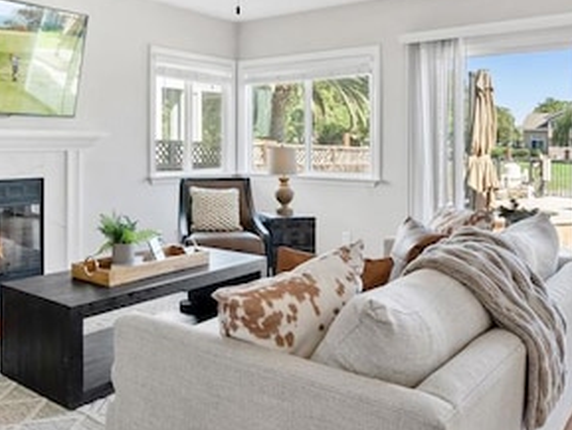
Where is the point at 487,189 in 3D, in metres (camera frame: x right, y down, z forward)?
(1.61, -0.24, 5.25)

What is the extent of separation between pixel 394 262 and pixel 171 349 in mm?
1100

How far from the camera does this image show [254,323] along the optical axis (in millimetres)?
1677

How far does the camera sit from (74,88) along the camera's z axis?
14.7 ft

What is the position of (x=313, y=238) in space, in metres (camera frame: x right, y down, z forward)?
(0.22, 0.19, 5.54)

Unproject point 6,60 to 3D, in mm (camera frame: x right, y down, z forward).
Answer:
(-2012, -1110, 3928)

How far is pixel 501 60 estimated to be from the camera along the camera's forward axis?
509 cm

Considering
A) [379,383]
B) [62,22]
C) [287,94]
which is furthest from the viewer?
[287,94]

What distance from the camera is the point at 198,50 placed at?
5.79 m

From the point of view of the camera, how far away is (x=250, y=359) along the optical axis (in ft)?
5.35

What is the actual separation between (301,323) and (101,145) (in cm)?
366

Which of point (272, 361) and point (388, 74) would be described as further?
point (388, 74)

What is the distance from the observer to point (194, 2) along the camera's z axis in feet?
17.5

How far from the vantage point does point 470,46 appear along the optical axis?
5.11m

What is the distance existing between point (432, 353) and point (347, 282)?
1.31 feet

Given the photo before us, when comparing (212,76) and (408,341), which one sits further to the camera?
(212,76)

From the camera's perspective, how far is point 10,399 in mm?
2694

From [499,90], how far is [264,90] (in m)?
2.31

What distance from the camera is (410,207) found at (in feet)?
17.8

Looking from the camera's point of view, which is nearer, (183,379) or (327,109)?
(183,379)

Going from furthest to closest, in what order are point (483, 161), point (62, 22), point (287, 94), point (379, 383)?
point (287, 94) > point (483, 161) > point (62, 22) > point (379, 383)

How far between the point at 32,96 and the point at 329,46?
2.87 meters

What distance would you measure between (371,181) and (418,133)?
2.05 feet
